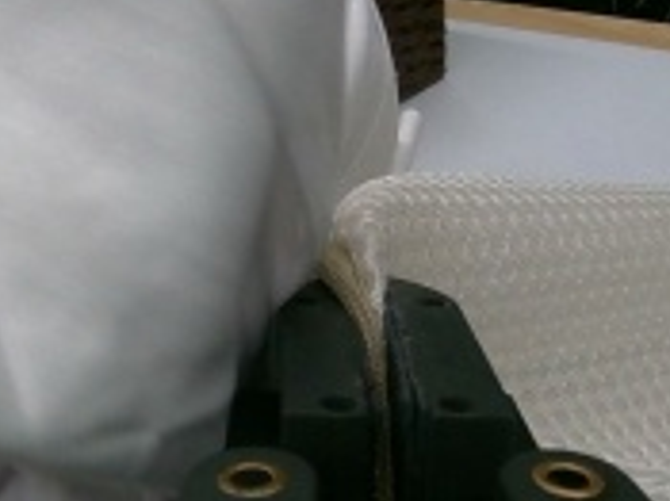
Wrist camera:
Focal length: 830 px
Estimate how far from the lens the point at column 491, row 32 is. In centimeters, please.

51.0 centimetres.

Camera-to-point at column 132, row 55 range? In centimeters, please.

9.9 centimetres.

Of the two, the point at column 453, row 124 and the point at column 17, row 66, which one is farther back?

The point at column 453, row 124.

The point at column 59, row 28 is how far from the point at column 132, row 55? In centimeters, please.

0.9 centimetres.

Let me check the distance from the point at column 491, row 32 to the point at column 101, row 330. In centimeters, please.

45.4 centimetres.

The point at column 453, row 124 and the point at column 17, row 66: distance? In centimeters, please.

34.0 centimetres.

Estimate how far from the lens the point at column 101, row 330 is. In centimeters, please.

9.5 centimetres.

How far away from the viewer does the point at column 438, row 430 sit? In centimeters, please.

7.9 centimetres.

